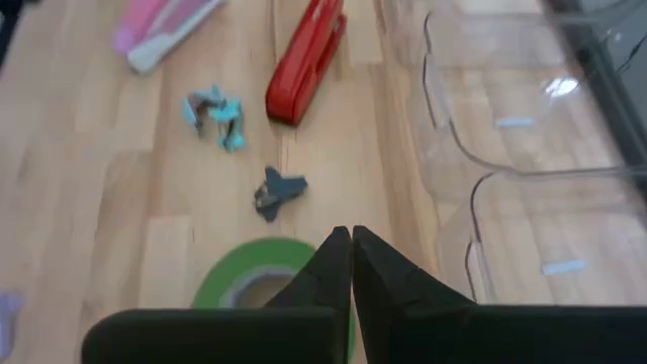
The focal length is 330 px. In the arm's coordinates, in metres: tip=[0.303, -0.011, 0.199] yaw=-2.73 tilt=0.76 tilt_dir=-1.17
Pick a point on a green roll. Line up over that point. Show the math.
Green roll: pixel (253, 279)
Spot straight below the gripper: (330, 295)
Error right in the image ≈ -0.064 m
Error up in the image ≈ 0.007 m
Image right, in the arm's axes = (cos(yaw), sin(yaw)) = (cos(-2.73), sin(-2.73)) = (-0.916, -0.400)
Image up, in the arm's axes = (-sin(yaw), cos(yaw)) = (0.400, -0.916)
Move = error right * image right + error up * image up = -0.064 * (-0.916, -0.400) + 0.007 * (0.400, -0.916) = (0.061, 0.019) m
New position = tip + move = (0.303, -0.011) + (0.061, 0.019) = (0.364, 0.008) m
Length of the move = sqrt(0.061^2 + 0.019^2) = 0.064 m
Lined up before the move (within 0.02 m)? 0.064 >= 0.02, so no
